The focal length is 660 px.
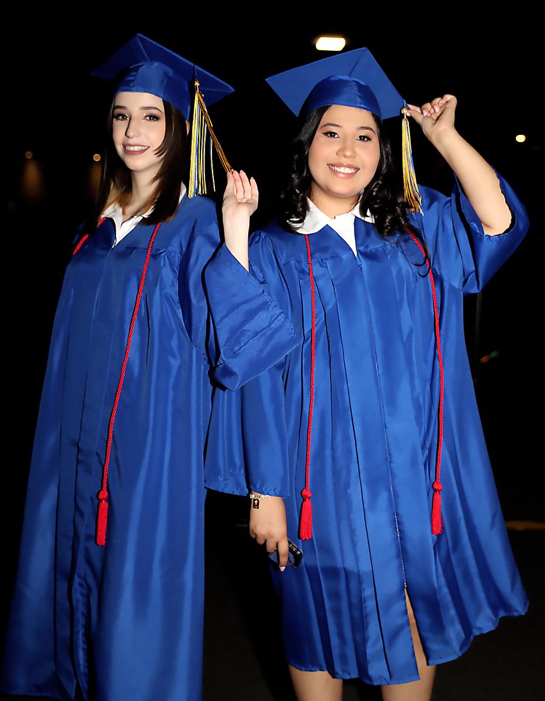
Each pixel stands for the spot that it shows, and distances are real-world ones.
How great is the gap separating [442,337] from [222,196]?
64cm

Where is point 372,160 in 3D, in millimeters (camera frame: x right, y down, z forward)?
(237, -451, 1575)

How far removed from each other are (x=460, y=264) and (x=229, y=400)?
25.5 inches

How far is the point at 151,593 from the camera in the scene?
147 centimetres

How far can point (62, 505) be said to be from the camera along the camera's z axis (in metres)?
1.55

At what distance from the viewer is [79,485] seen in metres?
1.52

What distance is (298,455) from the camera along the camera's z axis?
1.56 m

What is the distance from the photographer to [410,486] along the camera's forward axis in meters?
1.54

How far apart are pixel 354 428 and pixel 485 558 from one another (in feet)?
1.57

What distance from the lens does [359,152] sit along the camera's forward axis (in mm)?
1554

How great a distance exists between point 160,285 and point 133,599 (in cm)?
69

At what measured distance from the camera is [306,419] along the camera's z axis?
1537 mm

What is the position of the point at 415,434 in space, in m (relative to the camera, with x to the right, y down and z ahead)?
(0.33, 0.19, 1.53)

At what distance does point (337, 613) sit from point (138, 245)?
972 mm

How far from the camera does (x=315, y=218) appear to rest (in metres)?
1.62

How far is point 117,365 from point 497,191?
96 cm

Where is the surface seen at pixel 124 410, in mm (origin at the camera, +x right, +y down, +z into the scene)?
(-331, 134, 1481)

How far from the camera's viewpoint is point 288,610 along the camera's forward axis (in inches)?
63.3
